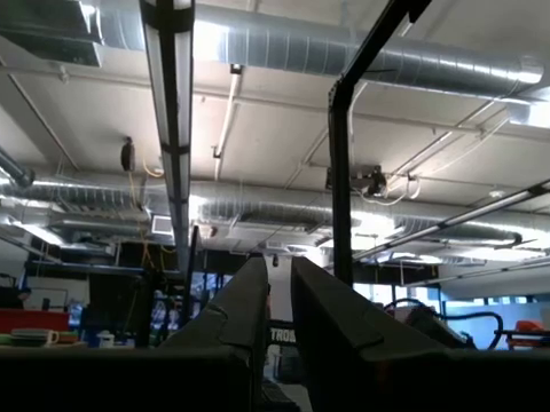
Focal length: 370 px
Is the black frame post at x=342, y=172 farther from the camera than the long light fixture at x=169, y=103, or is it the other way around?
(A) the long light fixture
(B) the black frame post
(A) the long light fixture

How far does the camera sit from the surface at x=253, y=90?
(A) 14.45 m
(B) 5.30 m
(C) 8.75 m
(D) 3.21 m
(D) 3.21 m

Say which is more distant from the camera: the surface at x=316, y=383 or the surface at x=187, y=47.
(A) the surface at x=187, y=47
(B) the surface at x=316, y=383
(A) the surface at x=187, y=47

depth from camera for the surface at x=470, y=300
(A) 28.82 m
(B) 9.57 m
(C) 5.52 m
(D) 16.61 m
(C) 5.52 m

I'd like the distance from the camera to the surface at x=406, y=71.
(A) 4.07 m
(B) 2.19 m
(B) 2.19 m

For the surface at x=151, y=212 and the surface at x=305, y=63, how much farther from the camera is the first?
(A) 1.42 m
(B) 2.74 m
(B) 2.74 m

